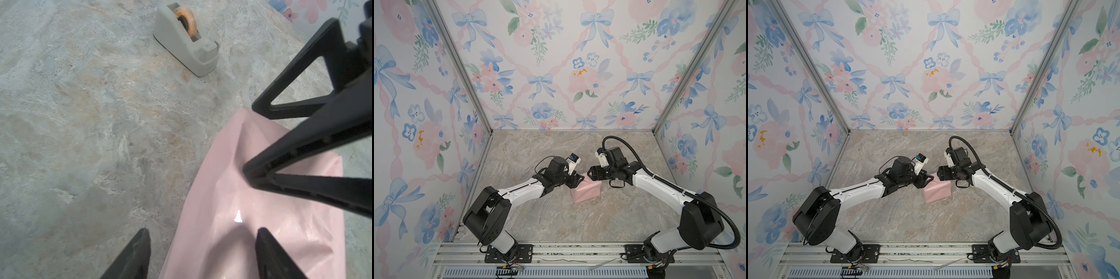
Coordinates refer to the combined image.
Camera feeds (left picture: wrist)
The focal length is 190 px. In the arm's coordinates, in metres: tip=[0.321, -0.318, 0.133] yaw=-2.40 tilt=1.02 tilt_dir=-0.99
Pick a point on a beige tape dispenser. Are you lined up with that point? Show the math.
Beige tape dispenser: at (186, 38)
Spot straight below the gripper: (203, 238)
Error right in the picture ≈ -0.003 m
Error up in the picture ≈ 0.263 m
Picture right, in the arm's axes = (cos(yaw), sin(yaw)) = (cos(-2.40), sin(-2.40)) = (-0.737, -0.675)
Picture up, in the arm's axes = (-sin(yaw), cos(yaw)) = (0.675, -0.737)
Move = error right × picture right + error up × picture up = -0.003 × (-0.737, -0.675) + 0.263 × (0.675, -0.737) = (0.180, -0.192) m
New position = tip + move = (0.321, -0.318) + (0.180, -0.192) = (0.501, -0.510) m
Length of the move = √(0.180² + (-0.192)²) = 0.263 m
Lined up (within 0.02 m)? 0.263 ≥ 0.02, so no
